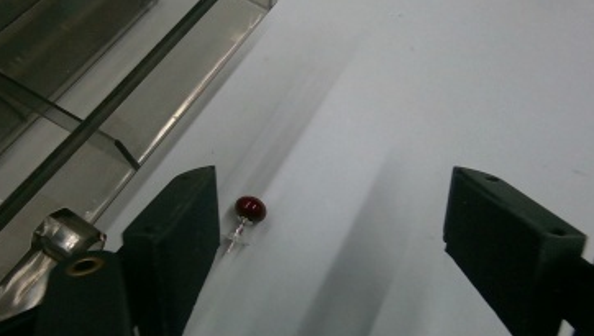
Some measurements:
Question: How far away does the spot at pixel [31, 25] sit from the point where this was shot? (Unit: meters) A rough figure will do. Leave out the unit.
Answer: 0.12

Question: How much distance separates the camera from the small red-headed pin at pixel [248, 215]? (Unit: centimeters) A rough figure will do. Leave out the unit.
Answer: 12

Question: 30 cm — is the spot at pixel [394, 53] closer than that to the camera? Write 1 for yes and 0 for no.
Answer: 1

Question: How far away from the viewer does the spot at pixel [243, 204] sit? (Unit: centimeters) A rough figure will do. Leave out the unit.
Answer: 12

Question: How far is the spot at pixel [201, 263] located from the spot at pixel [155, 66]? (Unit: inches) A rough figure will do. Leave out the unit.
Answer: 2

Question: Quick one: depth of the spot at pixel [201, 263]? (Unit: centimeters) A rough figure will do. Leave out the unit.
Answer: 8

